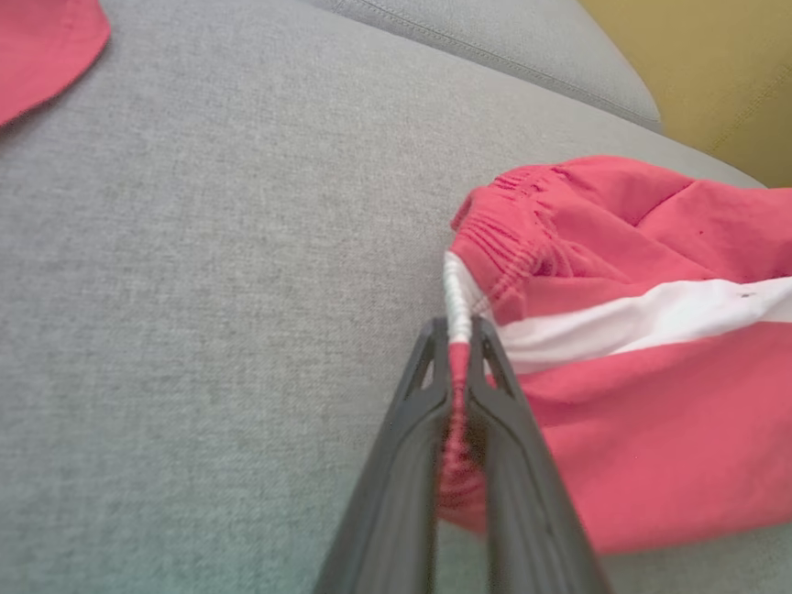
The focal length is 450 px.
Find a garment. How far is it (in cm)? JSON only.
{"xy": [675, 386], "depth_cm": 15.0}
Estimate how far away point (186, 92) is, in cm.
17.7
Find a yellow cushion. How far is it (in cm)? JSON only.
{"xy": [739, 46], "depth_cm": 65.2}
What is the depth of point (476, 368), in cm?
9.1
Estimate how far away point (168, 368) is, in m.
0.117
